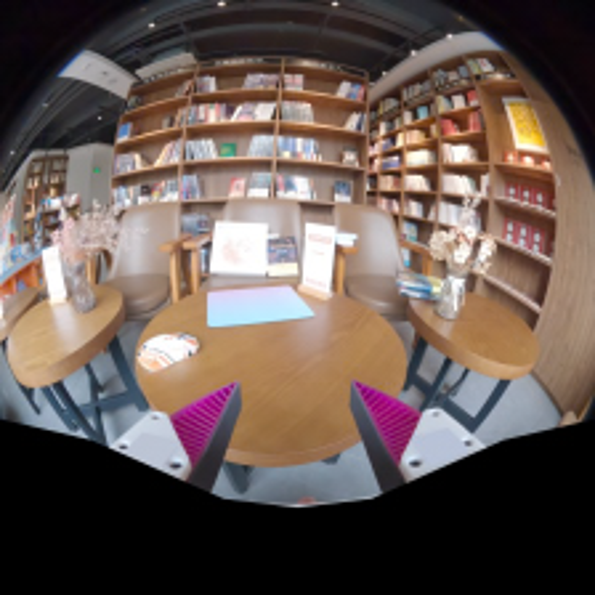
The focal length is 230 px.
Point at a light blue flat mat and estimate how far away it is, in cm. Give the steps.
Pixel: (258, 306)
Edges: (208, 306), (309, 306)
Size in the image = 309 - 208 = 101 px
Actual size ~ 27.0 cm
Depth = focal length * actual size / size in the image = 230 * 27.0 / 101 = 61.5 cm
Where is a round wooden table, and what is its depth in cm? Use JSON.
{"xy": [306, 359], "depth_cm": 42.5}
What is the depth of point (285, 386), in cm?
35.8
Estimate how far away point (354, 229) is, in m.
1.289
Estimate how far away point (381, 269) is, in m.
1.325
